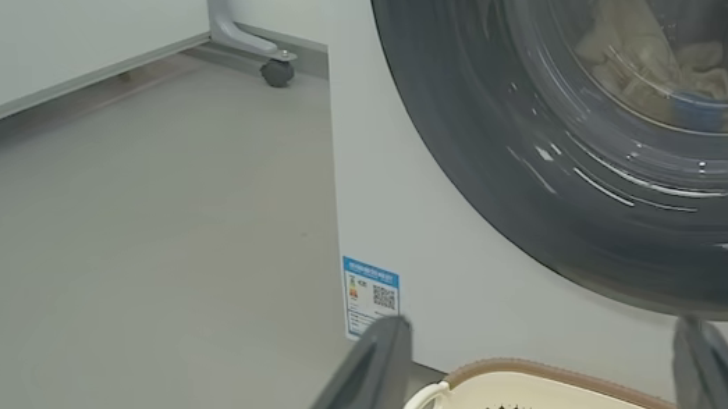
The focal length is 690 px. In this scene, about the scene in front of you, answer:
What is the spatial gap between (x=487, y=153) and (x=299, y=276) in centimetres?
48.9

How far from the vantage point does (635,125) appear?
1.673 ft

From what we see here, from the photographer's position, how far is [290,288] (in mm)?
929

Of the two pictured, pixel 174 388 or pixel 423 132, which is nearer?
pixel 423 132

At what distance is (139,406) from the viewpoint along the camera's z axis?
771 mm

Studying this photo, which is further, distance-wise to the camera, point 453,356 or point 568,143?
point 453,356

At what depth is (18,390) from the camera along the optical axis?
0.802 m

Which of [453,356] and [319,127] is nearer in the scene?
[453,356]

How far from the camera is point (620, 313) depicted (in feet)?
1.858

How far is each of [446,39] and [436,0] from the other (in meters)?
0.028

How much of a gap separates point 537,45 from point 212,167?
0.783 meters

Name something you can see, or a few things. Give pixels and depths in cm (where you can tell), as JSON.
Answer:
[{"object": "washing machine", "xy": [370, 102], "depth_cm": 61.0}, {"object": "clothes", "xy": [656, 67]}, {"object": "blue sticker", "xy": [370, 292], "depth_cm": 73.7}]

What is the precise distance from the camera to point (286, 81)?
1525mm

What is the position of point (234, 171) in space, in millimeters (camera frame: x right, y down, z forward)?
(-202, -51, 1201)

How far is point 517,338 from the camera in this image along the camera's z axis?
65.1 centimetres

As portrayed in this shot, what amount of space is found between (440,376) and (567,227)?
1.020ft

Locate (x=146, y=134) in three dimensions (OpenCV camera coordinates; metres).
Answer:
(-0.363, -0.119, 1.312)

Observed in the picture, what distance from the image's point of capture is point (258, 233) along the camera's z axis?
41.26 inches
